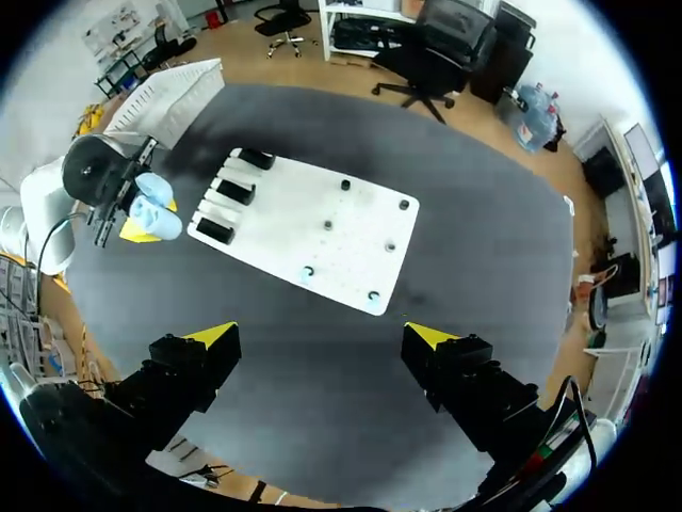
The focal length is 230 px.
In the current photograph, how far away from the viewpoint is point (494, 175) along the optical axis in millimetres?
291

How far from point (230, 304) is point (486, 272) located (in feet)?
1.142

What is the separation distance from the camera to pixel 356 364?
0.242 meters

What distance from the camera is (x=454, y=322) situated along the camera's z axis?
0.245 m

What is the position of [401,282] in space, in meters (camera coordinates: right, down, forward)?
(0.088, 0.041, 0.262)

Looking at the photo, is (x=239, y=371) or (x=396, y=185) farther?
(x=396, y=185)

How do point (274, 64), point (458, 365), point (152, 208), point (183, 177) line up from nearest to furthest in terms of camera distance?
point (458, 365) → point (152, 208) → point (183, 177) → point (274, 64)

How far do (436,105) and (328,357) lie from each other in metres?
1.718

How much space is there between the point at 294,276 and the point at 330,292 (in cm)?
4.7

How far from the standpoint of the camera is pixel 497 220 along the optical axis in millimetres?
273

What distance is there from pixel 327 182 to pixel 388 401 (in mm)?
297

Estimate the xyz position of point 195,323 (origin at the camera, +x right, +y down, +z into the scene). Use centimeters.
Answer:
(-18.5, 10.5, 26.3)

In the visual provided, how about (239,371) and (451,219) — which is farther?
(451,219)

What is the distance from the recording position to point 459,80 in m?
0.825

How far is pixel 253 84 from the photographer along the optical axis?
387 mm

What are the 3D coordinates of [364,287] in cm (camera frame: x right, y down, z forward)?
(4.3, 4.6, 25.9)

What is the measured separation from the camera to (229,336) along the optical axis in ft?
0.291

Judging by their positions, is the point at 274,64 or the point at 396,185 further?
the point at 274,64

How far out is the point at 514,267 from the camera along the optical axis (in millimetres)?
254

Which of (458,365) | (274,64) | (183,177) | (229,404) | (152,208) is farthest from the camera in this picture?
(274,64)

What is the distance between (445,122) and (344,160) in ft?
4.543

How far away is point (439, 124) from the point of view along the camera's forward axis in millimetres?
322

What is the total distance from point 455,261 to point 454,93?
5.977 ft
